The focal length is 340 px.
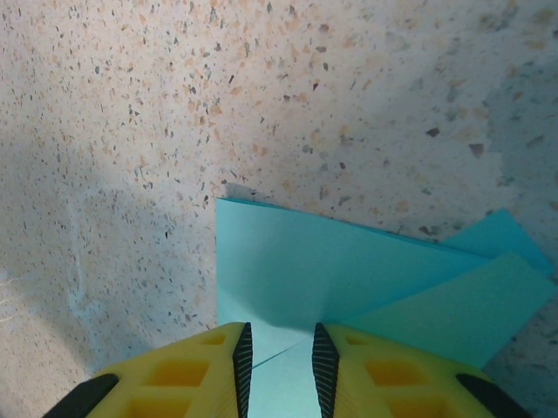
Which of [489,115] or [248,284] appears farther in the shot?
[248,284]

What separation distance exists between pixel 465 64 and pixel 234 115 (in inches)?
2.31

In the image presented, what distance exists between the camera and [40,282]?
231 millimetres

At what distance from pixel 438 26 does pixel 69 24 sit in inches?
5.90

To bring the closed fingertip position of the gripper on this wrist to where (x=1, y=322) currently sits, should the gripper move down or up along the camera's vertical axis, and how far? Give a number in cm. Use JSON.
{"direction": "down", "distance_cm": 7.1}

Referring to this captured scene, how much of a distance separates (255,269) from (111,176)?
0.09m

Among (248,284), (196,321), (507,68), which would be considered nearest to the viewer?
(507,68)

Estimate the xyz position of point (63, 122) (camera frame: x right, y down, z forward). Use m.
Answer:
(-0.105, -0.044, 0.163)

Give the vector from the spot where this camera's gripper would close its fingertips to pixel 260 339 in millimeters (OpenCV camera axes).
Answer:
(-8, 5, 14)

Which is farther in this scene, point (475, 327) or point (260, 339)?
point (260, 339)

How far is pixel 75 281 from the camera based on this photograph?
19.3 cm

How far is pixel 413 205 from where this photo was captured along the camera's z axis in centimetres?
7.2

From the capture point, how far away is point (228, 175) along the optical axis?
0.10m

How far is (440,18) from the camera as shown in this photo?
6.2 cm

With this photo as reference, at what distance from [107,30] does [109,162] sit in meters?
0.05

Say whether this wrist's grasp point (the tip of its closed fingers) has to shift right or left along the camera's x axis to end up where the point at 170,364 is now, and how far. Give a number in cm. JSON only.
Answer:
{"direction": "left", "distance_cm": 2.4}

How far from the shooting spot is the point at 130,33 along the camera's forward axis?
119mm

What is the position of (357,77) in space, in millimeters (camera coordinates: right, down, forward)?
(17, -29, 74)

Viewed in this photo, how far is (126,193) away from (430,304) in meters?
0.12

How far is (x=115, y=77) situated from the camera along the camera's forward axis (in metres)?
0.13

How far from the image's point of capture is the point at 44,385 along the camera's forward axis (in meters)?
0.28

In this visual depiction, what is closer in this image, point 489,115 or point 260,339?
point 489,115

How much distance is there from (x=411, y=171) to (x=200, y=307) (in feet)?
0.29

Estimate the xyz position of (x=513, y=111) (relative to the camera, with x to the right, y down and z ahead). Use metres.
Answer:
(0.041, -0.017, 0.059)

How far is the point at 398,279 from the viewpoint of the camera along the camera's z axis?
0.248 feet

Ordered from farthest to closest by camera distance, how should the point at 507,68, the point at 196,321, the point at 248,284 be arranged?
the point at 196,321 > the point at 248,284 > the point at 507,68

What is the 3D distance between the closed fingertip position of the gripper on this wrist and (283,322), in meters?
0.007
